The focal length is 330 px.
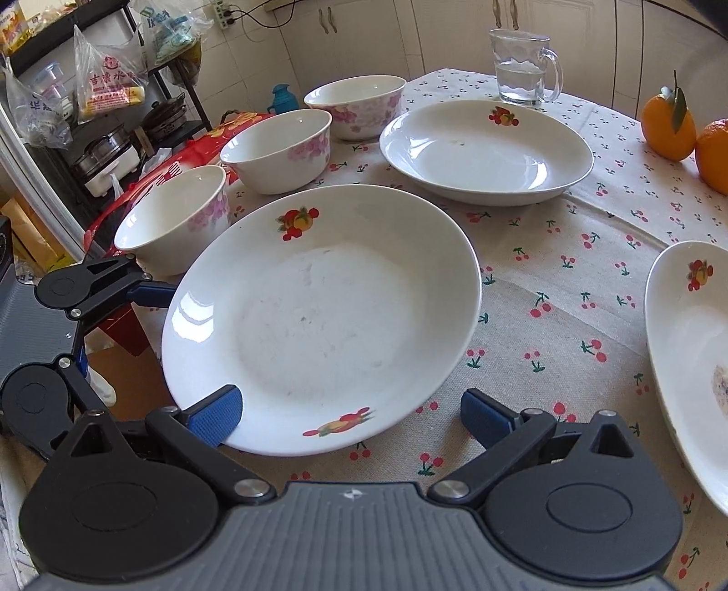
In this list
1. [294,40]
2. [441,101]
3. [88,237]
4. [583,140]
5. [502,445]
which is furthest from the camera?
[294,40]

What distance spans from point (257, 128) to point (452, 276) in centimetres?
27.1

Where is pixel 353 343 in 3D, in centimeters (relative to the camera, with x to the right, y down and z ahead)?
(0.1, 1.7, 18.3)

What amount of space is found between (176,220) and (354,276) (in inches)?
7.71

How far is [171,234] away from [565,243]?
0.28 meters

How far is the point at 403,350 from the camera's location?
0.562 ft

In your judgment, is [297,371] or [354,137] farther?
[354,137]

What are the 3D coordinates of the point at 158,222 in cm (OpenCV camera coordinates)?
(-18.2, -8.4, 27.4)

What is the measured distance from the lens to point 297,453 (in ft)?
0.40

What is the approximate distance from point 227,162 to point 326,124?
0.316ft

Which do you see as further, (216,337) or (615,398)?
(216,337)

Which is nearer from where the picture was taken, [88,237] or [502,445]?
[502,445]

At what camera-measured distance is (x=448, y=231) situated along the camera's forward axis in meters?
0.18

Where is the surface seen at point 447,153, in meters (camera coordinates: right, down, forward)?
(0.089, -0.148, 0.284)

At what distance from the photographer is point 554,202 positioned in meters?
0.22

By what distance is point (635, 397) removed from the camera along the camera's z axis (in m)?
0.13

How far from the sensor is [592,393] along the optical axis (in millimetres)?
138

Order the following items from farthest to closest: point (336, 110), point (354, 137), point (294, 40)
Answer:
1. point (294, 40)
2. point (354, 137)
3. point (336, 110)

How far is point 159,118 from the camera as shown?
1067mm

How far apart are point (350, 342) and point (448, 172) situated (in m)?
0.18

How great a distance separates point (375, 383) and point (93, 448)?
128 mm

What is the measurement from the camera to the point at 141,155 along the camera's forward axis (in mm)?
1011

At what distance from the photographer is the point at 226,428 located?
0.12m
